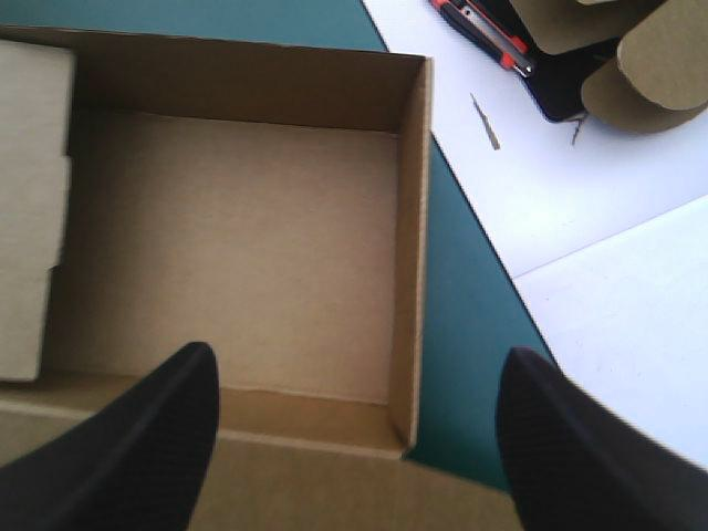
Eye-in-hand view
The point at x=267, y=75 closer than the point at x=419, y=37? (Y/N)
Y
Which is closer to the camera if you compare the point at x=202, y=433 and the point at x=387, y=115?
point at x=202, y=433
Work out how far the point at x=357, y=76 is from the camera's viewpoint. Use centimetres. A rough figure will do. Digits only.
28
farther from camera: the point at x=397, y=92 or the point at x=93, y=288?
point at x=93, y=288
